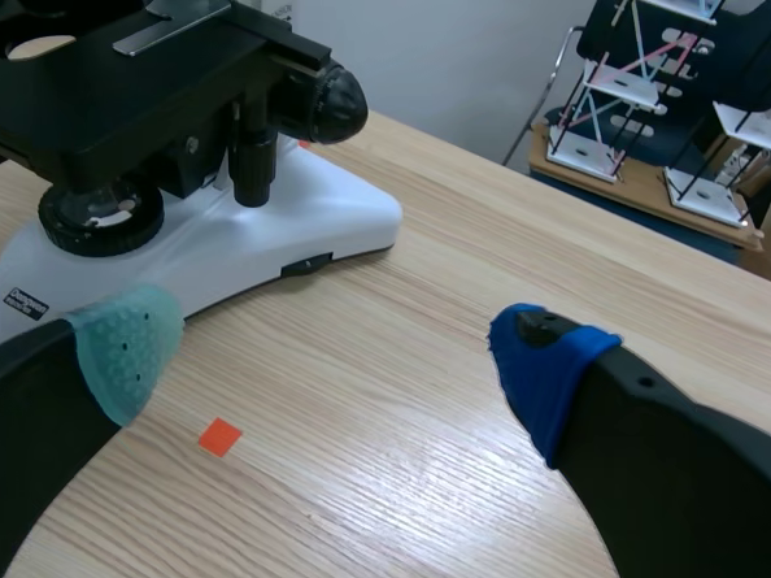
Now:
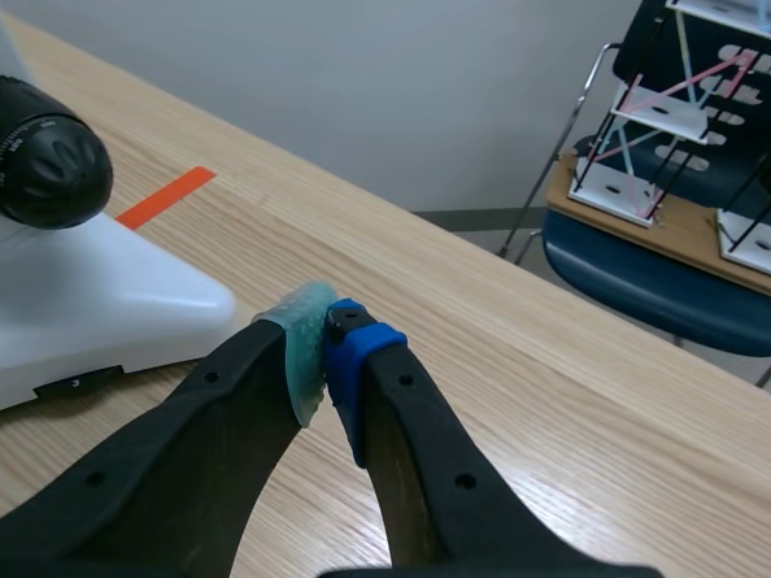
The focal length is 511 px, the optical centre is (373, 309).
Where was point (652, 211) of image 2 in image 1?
[616, 169]
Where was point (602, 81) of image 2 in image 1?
[569, 59]
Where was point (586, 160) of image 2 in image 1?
[558, 127]
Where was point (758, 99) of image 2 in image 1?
[689, 75]
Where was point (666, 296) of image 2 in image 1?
hidden
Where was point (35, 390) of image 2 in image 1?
[282, 269]
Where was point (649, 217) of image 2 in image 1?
[614, 174]
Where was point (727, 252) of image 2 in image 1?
[676, 201]
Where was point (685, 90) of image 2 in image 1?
[639, 67]
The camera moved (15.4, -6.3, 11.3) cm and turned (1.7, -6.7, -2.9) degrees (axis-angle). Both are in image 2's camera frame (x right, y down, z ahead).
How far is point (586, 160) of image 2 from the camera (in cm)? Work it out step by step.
Match in image 1: (558, 127)
Lens distortion: small
Without the rotation = (558, 127) rotated by (-1.7, 6.7, 2.9) degrees = (636, 146)
Shift in x = 636 - 586 = 50 px
Pixels from centre = 636 - 373 = 263 px
Depth = (focal length * move right - pixels from centre * move ahead) / shift = (511 * 15.4 - 263 * 11.3) / 50 = (7869.4 - 2971.9) / 50 = 4897.5 / 50 = 98.0 cm
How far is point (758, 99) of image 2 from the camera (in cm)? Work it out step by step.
Match in image 1: (689, 75)
Lens distortion: too large to triangulate
Depth ~ 94.3 cm
